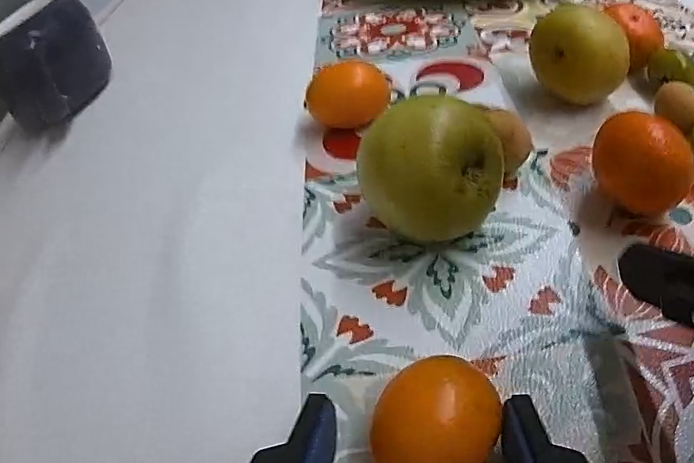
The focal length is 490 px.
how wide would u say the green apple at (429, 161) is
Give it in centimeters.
~4.7 cm
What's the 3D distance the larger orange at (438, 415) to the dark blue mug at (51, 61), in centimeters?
~32.6 cm
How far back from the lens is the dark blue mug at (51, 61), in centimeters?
~22.9 cm
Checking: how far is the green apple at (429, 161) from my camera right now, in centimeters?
~14.0 cm
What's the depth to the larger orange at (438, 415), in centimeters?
~10.8 cm
